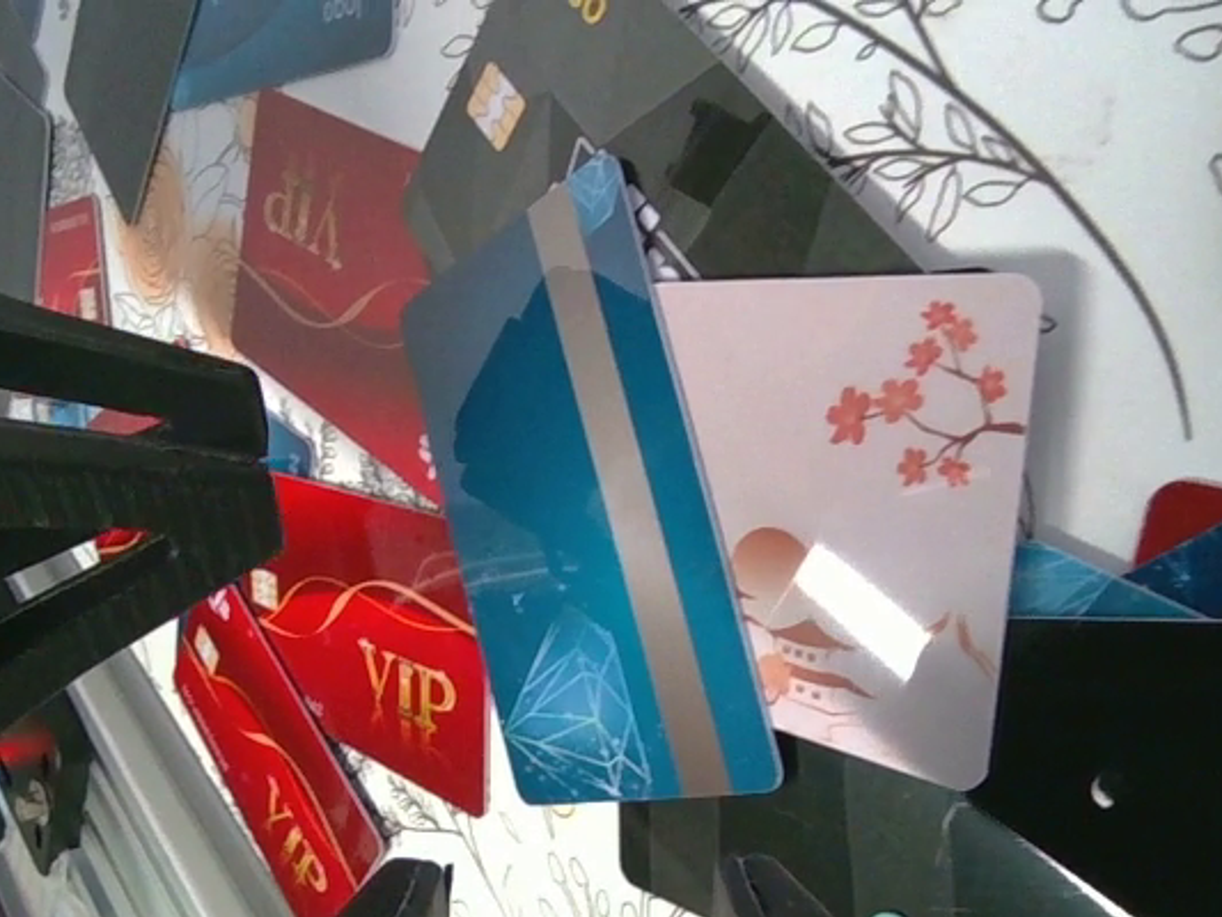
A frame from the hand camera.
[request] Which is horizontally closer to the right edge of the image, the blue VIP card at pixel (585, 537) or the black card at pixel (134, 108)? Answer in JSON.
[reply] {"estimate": "the blue VIP card"}
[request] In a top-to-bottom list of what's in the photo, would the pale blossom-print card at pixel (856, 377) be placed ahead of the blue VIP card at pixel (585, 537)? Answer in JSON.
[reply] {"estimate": "yes"}
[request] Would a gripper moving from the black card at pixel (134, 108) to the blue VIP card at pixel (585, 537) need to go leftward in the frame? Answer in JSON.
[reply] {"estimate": "no"}
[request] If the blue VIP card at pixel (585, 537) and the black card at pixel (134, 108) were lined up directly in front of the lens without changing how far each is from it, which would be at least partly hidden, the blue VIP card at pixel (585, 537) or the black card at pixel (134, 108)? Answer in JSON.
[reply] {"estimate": "the black card"}
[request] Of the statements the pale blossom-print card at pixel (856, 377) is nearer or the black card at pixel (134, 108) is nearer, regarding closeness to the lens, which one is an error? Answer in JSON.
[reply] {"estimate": "the black card is nearer"}
